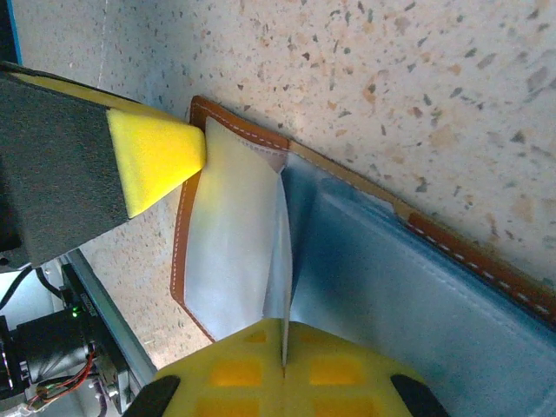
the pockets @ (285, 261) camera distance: 3.8 in
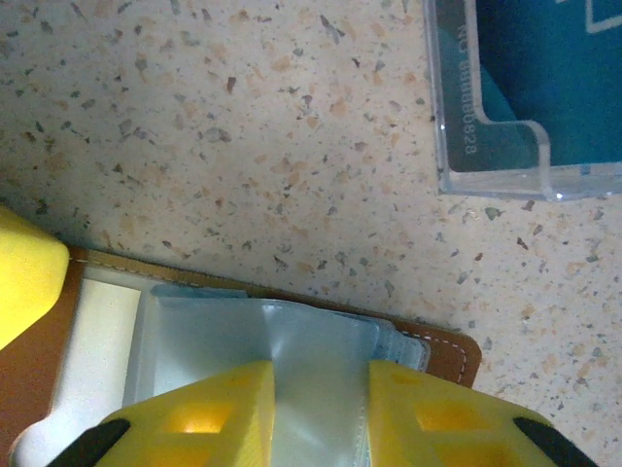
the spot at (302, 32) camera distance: 3.4 in
